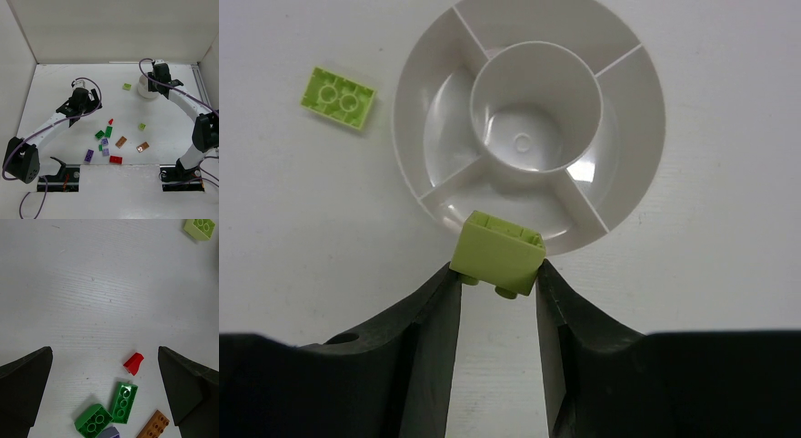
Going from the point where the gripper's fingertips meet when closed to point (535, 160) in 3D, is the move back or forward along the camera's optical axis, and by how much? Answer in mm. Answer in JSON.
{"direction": "forward", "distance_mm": 113}

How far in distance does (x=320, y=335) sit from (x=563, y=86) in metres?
0.257

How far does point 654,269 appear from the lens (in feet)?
0.956

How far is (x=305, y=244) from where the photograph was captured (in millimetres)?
279

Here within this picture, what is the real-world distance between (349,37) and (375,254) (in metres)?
0.171

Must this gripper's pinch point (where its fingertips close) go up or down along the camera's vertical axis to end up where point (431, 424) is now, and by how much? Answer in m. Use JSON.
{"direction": "down", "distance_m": 0.032}

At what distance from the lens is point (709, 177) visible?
0.291 m

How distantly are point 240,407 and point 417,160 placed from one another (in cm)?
18.6

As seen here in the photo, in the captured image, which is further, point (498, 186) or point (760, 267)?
point (760, 267)

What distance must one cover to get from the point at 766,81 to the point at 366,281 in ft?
1.187

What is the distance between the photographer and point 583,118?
7.45 inches

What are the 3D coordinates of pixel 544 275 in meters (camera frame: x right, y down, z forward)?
(0.011, 0.018, 0.122)

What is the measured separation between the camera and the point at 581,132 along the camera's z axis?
193mm

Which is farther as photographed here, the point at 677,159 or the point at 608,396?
the point at 677,159

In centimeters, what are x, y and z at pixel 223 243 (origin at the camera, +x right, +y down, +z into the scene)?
(-22.4, 1.7, 27.6)

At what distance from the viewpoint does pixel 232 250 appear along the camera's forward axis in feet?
0.908

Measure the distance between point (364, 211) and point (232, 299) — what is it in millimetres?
124

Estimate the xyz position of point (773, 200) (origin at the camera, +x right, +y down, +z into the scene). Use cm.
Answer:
(21.7, -1.8, 29.4)

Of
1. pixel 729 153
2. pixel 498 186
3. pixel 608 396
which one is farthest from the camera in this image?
pixel 729 153

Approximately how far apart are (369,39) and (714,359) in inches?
12.49

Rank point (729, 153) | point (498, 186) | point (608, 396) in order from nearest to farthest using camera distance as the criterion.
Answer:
point (608, 396) → point (498, 186) → point (729, 153)

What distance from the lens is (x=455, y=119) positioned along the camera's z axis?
26.7 centimetres

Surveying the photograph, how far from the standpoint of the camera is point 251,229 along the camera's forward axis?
0.277 metres

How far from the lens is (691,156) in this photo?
0.290m

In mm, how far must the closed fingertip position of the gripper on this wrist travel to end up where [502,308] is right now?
146

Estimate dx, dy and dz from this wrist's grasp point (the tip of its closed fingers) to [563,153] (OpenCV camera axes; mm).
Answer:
(41, -66, 100)
